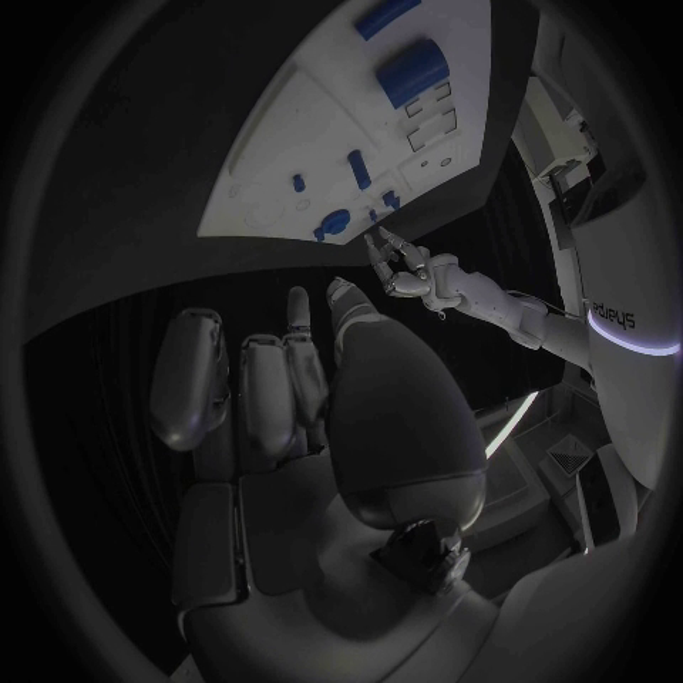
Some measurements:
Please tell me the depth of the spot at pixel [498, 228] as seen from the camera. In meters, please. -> about 0.947 meters
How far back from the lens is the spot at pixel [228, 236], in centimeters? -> about 25.9 centimeters
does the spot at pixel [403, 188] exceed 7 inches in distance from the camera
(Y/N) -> Y
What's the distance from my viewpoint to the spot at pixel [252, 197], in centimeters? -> about 20.2 centimeters
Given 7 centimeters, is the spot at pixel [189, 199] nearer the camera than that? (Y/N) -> N
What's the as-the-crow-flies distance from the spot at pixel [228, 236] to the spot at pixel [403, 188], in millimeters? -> about 321 millimeters
